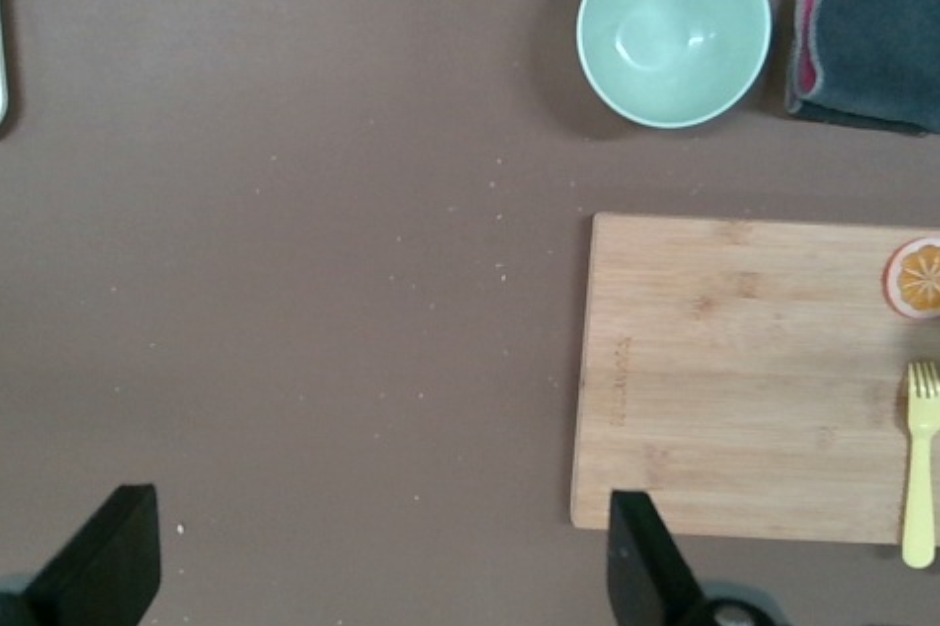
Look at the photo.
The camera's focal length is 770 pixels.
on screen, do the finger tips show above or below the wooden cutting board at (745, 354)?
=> below
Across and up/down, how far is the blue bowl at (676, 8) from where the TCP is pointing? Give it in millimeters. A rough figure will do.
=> right: 171, up: 166
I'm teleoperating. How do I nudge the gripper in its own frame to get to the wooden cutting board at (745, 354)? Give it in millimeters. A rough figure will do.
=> right: 233, down: 74, forward: 376
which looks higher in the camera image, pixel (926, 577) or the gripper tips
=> the gripper tips
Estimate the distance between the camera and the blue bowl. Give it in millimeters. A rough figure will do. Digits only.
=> 508
